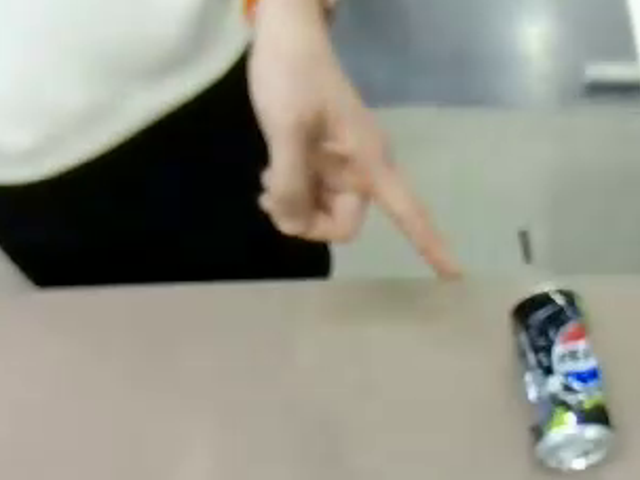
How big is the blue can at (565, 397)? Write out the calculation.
Actual size ≈ 12.1 cm
Edge pixels: (544, 290), (580, 470)
Size in pixels = √((580 - 544)² + (470 - 290)²) = 184 px
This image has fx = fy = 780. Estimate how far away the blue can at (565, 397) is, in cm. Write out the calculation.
Depth = focal length × actual size / size in pixels = 780 × 12.1 / 184 = 51.3 cm
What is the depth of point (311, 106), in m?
0.41
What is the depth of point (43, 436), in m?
0.56
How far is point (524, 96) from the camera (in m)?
1.89
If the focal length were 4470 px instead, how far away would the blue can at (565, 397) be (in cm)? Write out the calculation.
Depth = focal length × actual size / size in pixels = 4470 × 12.1 / 184 = 294.0 cm
